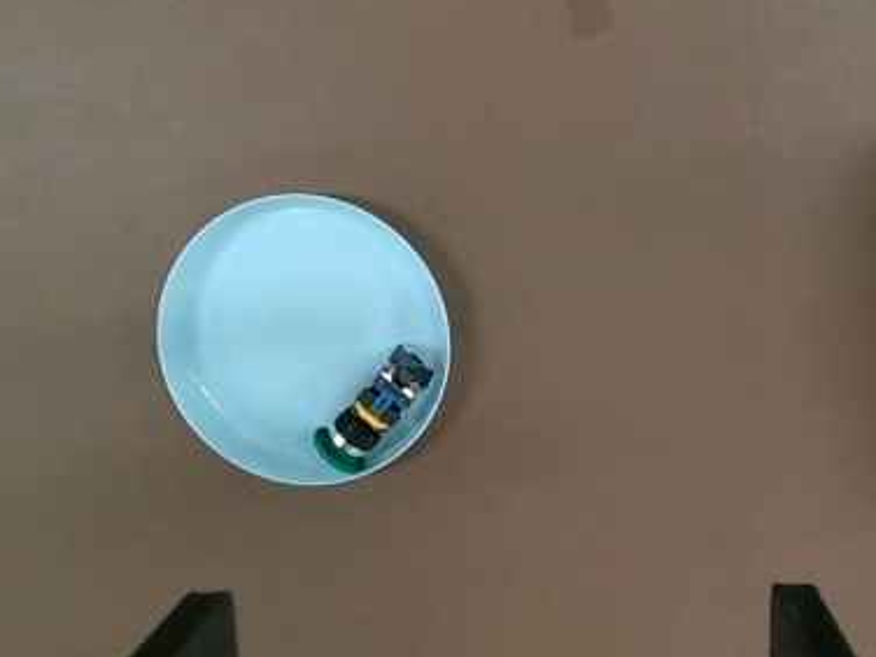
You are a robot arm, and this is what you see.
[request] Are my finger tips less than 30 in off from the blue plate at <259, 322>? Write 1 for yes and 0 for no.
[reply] 1
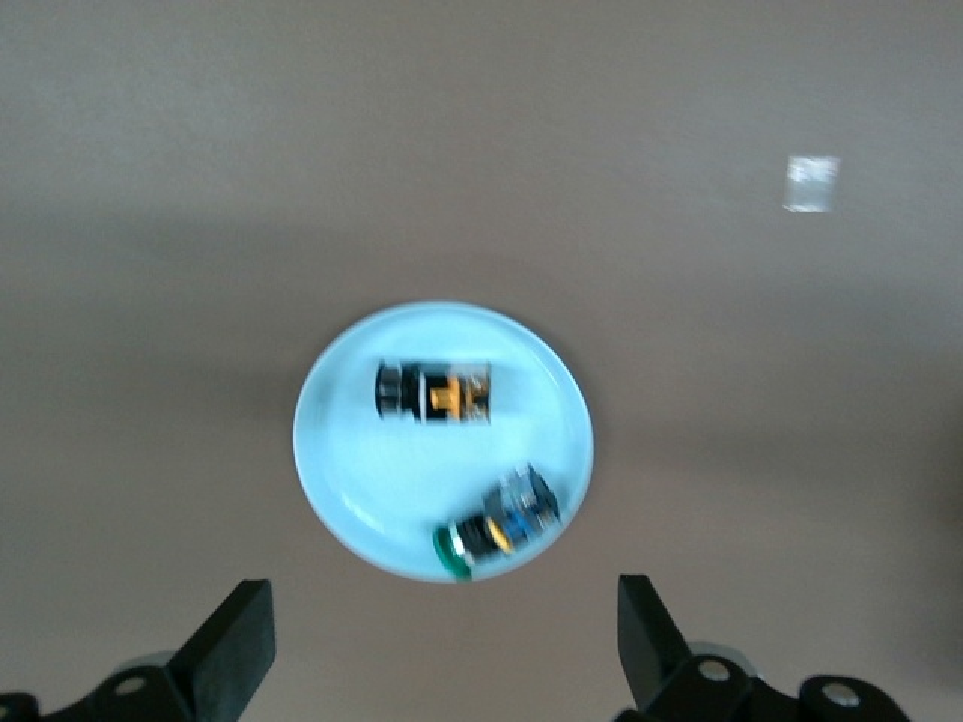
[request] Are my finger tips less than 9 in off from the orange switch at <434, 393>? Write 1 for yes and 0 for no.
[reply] 1
